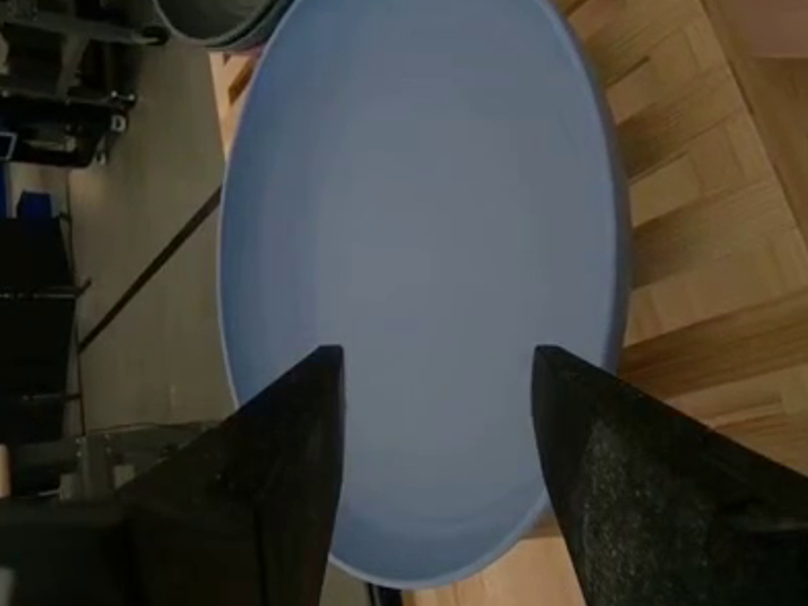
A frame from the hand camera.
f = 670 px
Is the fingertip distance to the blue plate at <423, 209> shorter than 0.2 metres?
yes
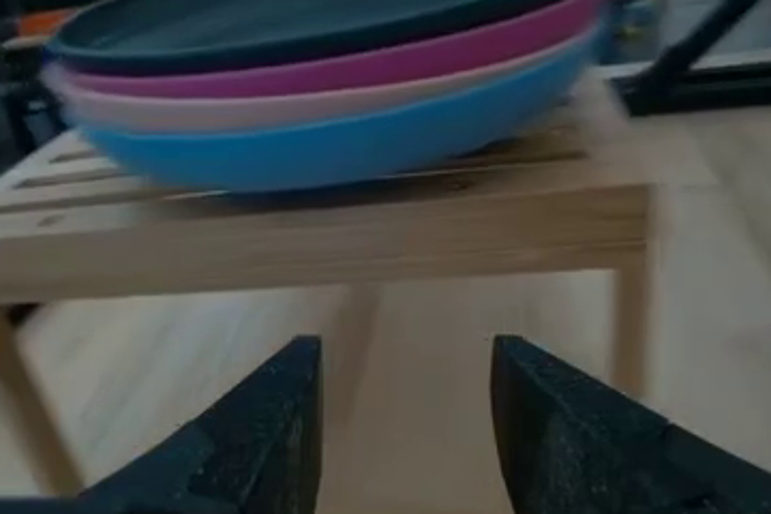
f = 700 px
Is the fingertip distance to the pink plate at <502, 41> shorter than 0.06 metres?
no
